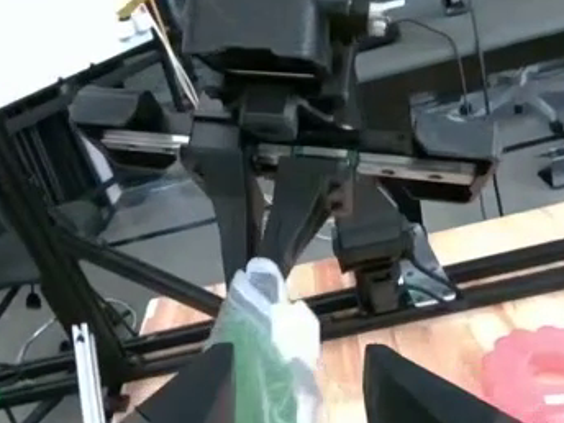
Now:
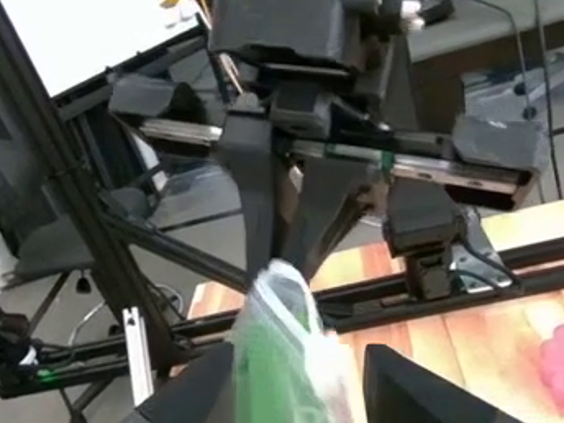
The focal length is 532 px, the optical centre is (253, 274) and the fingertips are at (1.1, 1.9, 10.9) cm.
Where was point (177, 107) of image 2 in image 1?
[140, 116]
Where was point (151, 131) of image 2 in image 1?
[112, 142]
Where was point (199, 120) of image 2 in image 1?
[160, 129]
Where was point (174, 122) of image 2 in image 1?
[134, 132]
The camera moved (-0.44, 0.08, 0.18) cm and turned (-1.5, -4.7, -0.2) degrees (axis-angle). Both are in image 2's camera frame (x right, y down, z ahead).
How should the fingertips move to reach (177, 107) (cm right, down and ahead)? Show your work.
Match in image 1: (140, 116)
Lens distortion: small
Without the rotation = (140, 116) rotated by (1.5, 4.7, 0.2) degrees = (185, 103)
Shift in x = 185 - 177 = 8 px, too small to triangulate
Depth ≈ 24.0 cm
Right of the camera = (x - centre x) × depth / focal length = (177 - 253) × 24.0 / 532 = -3.4 cm
Down from the camera = (y - centre y) × depth / focal length = (107 - 274) × 24.0 / 532 = -7.5 cm
Offset = (right, down, depth) - fingertips = (-3.4, -7.5, 24.0) - (1.1, 1.9, 10.9) = (-4.5, -9.4, 13.1) cm
Would closing now pinch that exact spot? no
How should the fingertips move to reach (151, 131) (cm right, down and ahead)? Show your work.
Match in image 1: (112, 142)
Lens distortion: small
Without the rotation = (112, 142) rotated by (1.5, 4.7, 0.2) degrees = (157, 129)
Shift in x = 157 - 151 = 6 px, too small to triangulate
Depth ≈ 25.4 cm
Right of the camera = (x - centre x) × depth / focal length = (151 - 253) × 25.4 / 532 = -4.9 cm
Down from the camera = (y - centre y) × depth / focal length = (131 - 274) × 25.4 / 532 = -6.8 cm
Offset = (right, down, depth) - fingertips = (-4.9, -6.8, 25.4) - (1.1, 1.9, 10.9) = (-6.0, -8.7, 14.5) cm
Would closing now pinch that exact spot? no
